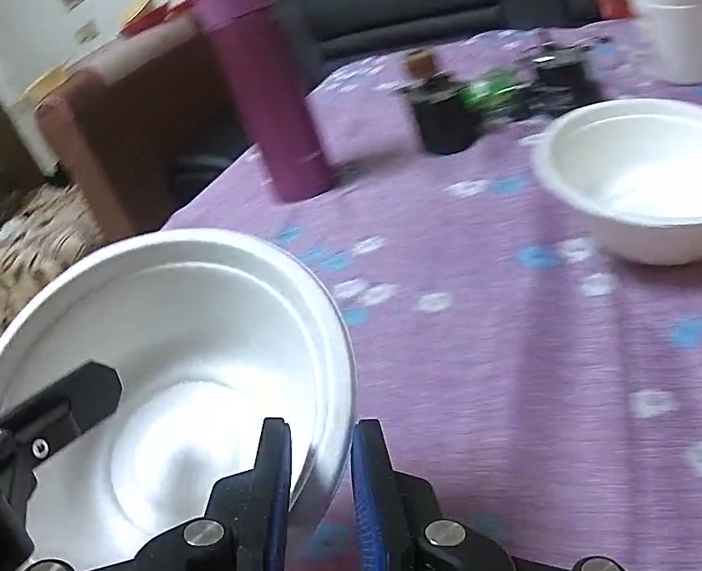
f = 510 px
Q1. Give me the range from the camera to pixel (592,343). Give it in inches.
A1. 9.7 inches

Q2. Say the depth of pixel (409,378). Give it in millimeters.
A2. 272 millimeters

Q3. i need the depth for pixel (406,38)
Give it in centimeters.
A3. 145.3 centimeters

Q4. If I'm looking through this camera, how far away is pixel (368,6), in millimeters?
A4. 1467 millimeters

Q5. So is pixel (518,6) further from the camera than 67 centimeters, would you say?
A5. yes

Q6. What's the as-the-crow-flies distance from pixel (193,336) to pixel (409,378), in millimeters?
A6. 132 millimeters

